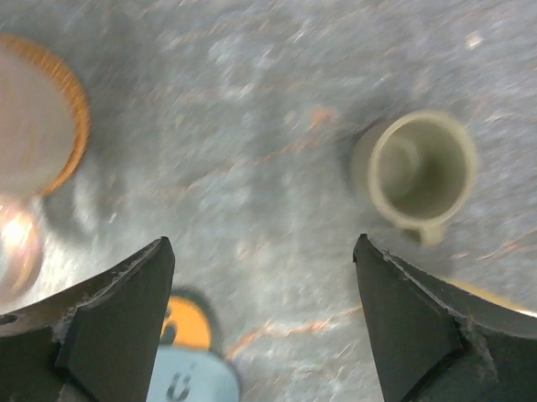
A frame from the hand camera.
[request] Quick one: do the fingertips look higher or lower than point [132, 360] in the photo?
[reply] Higher.
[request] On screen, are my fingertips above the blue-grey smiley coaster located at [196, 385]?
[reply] Yes.
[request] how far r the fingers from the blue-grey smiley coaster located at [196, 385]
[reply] Roughly 178 millimeters.
